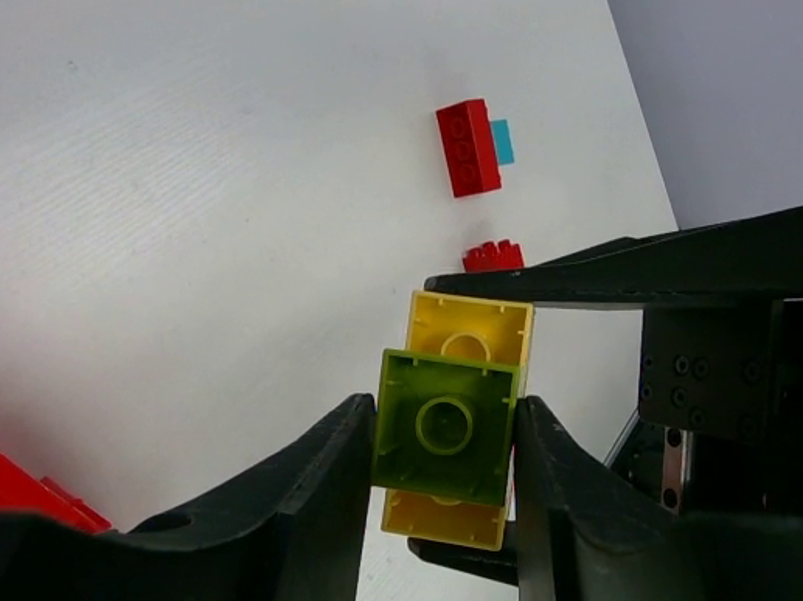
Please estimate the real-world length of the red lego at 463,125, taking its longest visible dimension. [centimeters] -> About 6.2 cm.
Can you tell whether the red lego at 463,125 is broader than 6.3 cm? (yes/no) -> No.
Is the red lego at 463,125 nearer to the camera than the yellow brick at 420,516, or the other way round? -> The yellow brick.
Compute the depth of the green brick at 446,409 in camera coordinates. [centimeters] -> About 14.2 cm.
